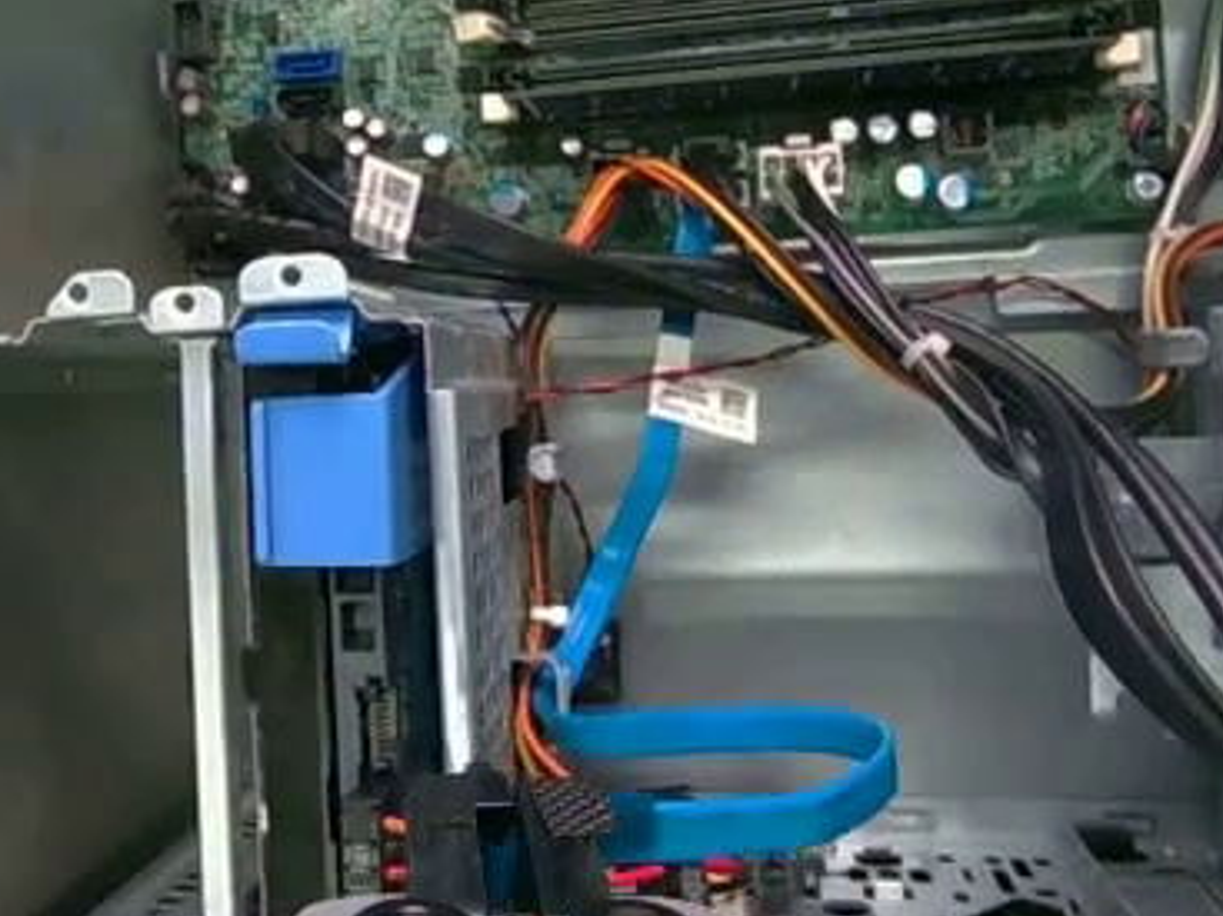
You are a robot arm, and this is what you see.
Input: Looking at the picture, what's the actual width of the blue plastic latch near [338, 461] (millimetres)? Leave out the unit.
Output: 27
